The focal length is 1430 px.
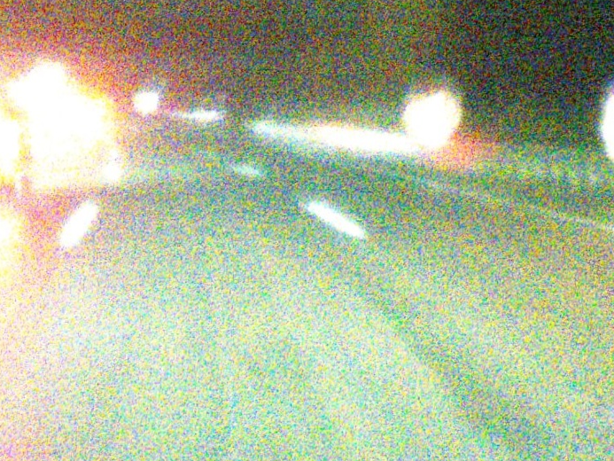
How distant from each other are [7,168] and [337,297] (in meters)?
9.80

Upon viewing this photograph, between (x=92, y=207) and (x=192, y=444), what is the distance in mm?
16812

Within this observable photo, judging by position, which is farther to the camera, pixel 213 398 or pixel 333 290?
pixel 333 290

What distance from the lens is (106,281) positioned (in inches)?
525

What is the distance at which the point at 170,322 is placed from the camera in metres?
10.8

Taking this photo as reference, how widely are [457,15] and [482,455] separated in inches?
2030

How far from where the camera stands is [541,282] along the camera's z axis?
1350cm

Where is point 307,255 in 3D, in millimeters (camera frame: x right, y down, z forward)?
(0, 257, 15855)

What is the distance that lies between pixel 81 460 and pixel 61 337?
148 inches

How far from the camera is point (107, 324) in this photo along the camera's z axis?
34.8ft

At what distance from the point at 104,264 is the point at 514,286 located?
4.19 m

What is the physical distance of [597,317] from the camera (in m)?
11.2

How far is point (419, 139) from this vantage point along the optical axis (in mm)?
42317

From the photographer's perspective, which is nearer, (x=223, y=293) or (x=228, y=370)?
(x=228, y=370)

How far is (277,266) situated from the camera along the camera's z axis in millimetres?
15176

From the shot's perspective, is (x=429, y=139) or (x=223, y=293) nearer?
(x=223, y=293)

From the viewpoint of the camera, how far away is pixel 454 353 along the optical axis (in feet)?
31.4

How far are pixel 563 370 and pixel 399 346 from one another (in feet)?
4.39

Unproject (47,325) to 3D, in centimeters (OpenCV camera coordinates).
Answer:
(-191, 66, 1051)

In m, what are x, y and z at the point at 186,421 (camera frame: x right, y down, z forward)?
(-0.61, 0.91, 7.27)

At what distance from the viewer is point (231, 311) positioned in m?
11.3

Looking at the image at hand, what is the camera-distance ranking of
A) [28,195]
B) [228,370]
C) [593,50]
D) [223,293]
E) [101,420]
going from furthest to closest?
[593,50] → [28,195] → [223,293] → [228,370] → [101,420]

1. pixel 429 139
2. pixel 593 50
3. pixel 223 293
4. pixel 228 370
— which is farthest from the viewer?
pixel 429 139
